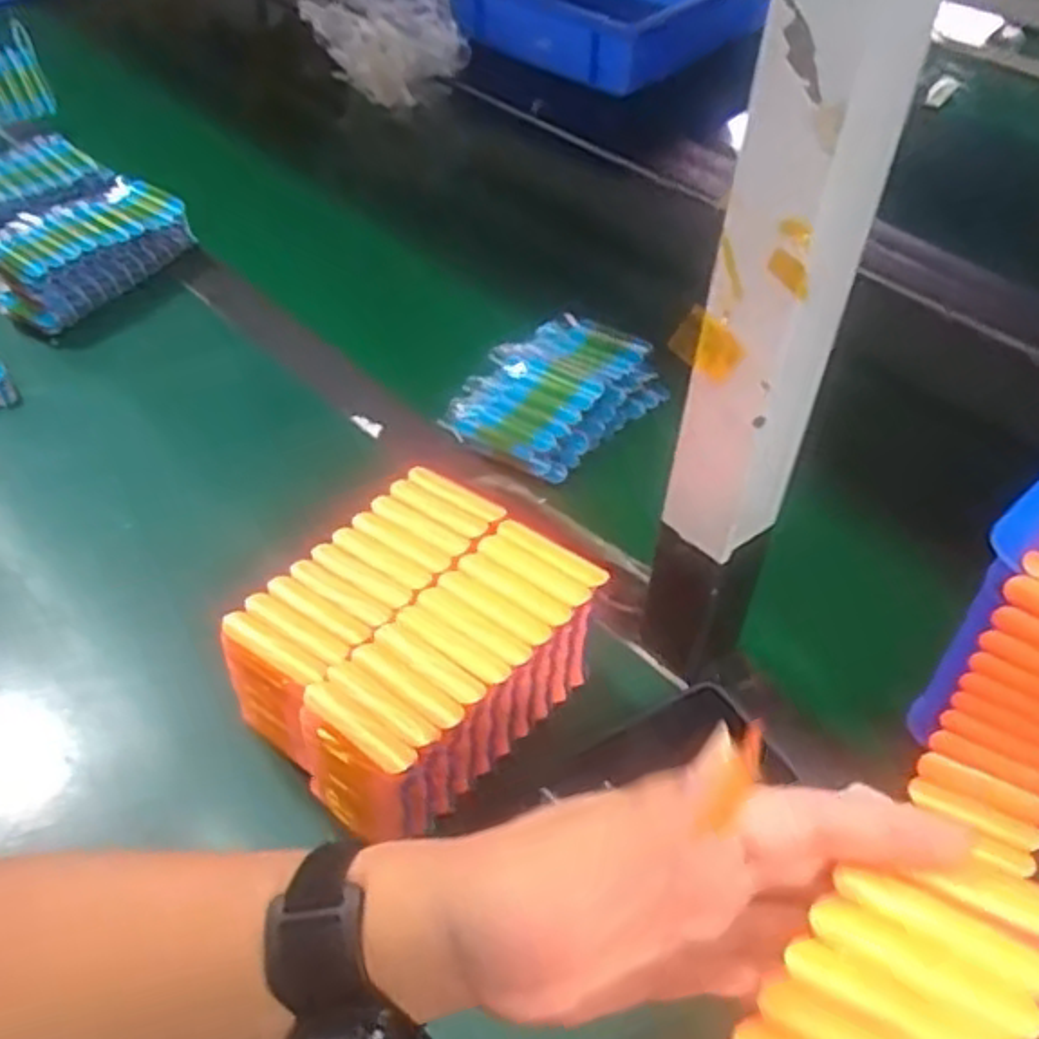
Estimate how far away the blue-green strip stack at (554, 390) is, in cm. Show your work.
Endpoints: (480, 451), (627, 335)
Actual size ≈ 13.5 cm
Apparent size = √((627 − 480)² + (451 − 335)²) = 187 px
Focal length ≈ 1010 px
Distance = focal length × actual size ÷ apparent size = 1010 × 13.5 ÷ 187 = 72.9 cm
